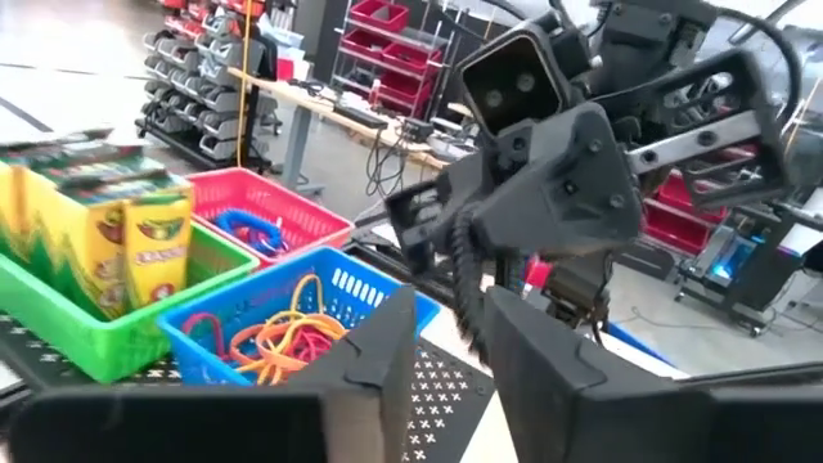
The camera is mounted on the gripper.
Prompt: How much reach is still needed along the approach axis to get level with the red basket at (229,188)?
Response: about 32.0 cm

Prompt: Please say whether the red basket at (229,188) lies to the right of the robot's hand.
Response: no

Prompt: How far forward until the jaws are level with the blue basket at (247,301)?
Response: about 14.9 cm

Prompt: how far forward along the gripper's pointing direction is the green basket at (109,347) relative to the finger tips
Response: about 8.7 cm

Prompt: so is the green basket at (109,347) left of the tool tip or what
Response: yes

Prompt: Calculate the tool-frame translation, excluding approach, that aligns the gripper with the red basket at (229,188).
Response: 20.2 cm left, 4.5 cm down

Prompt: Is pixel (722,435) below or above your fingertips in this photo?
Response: below

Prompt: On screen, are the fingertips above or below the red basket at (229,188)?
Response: below

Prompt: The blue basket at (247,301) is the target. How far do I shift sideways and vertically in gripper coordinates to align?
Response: 12.2 cm left, 8.1 cm down

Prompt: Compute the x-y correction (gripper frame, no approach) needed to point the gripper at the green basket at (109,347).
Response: 17.1 cm left, 7.5 cm down

